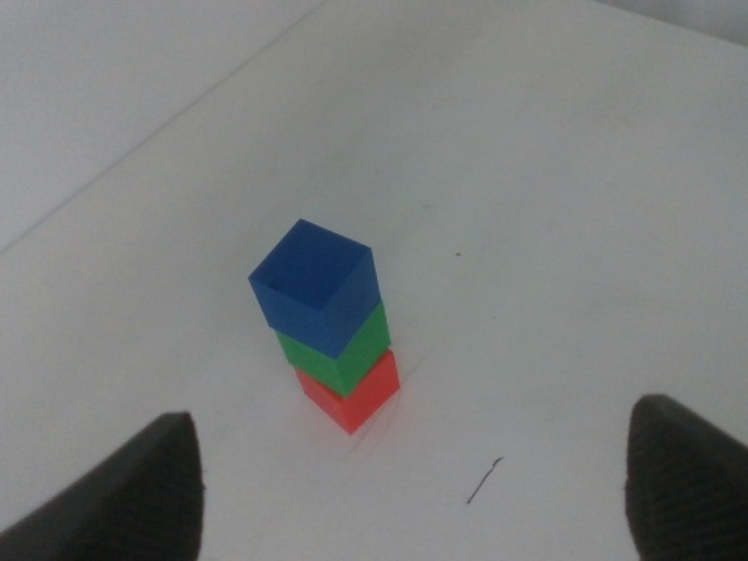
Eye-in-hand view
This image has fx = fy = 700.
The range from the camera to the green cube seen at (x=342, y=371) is forty-two centimetres.
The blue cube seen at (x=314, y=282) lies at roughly thirty-eight centimetres from the camera.
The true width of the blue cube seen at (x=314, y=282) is seven centimetres.
